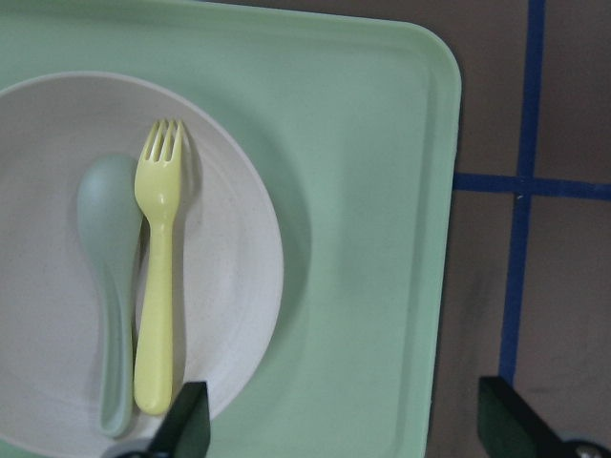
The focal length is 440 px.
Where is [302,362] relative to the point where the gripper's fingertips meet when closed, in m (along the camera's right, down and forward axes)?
(-0.015, 0.018, 0.094)

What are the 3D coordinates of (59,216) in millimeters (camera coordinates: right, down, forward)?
(-139, -8, 249)

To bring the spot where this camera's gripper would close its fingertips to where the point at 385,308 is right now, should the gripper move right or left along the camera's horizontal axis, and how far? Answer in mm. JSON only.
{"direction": "right", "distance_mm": 33}

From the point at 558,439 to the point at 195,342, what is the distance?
191mm

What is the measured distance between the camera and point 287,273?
25.3 cm

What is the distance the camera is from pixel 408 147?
25.1 centimetres

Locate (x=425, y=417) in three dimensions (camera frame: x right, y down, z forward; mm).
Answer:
(66, 104, 247)

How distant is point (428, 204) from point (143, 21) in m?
0.19

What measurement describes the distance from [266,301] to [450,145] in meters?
0.13

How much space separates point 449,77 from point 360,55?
0.05 m

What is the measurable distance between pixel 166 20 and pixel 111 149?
0.08 m

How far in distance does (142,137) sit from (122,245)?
60 millimetres

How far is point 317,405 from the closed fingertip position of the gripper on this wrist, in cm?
10.4

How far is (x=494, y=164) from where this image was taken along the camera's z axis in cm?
25.4

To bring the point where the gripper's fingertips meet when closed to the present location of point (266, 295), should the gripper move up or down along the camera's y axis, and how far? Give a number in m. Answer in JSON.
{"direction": "up", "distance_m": 0.022}

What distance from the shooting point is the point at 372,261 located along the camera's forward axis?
0.830 ft

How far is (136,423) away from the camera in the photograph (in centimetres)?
25.1

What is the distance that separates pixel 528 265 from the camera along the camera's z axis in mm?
256

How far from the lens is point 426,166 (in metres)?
0.25

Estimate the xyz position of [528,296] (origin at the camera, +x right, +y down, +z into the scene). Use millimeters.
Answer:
(129, 38, 257)

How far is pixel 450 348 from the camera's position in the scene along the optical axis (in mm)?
257

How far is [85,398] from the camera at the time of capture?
25.3cm
